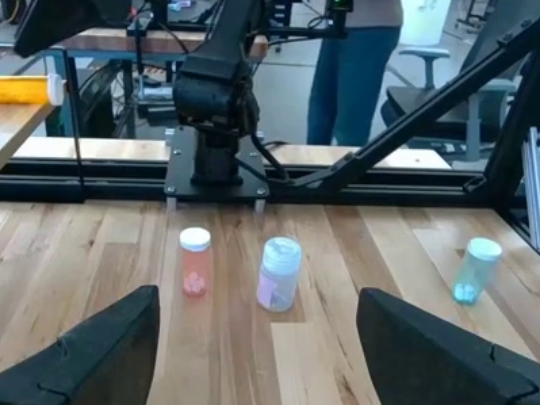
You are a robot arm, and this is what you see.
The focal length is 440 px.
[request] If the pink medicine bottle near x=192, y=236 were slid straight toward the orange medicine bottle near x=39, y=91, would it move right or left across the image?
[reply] left
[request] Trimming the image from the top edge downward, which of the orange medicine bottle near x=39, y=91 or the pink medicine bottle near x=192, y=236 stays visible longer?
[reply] the pink medicine bottle
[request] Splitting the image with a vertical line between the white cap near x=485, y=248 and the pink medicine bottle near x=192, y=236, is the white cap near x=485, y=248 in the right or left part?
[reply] right
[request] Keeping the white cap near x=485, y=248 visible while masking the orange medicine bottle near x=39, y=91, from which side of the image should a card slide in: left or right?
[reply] left
